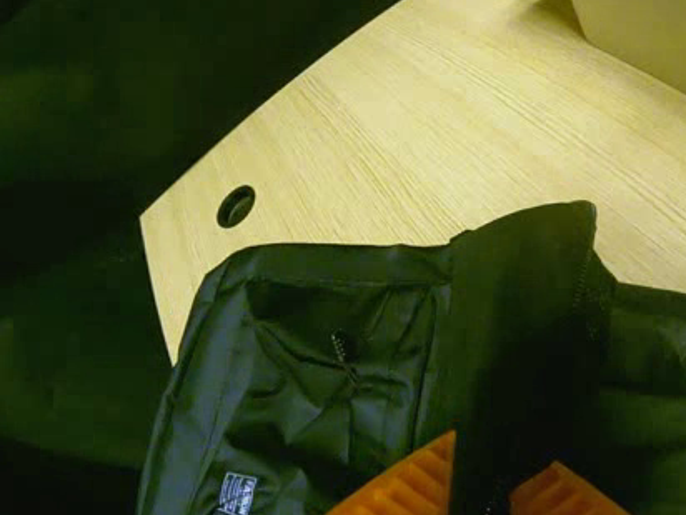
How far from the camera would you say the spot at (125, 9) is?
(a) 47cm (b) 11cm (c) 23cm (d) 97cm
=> (a) 47cm
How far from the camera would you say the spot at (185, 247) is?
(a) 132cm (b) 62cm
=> (b) 62cm
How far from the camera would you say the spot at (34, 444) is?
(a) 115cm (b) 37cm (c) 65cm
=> (c) 65cm
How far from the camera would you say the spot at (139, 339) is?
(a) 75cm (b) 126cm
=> (a) 75cm
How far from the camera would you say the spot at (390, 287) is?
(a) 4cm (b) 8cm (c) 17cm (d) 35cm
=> (d) 35cm
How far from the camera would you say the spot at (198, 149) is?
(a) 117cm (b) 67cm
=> (b) 67cm
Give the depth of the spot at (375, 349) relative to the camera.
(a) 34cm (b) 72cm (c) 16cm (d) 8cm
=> (a) 34cm
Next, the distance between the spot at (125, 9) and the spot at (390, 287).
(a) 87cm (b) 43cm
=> (b) 43cm
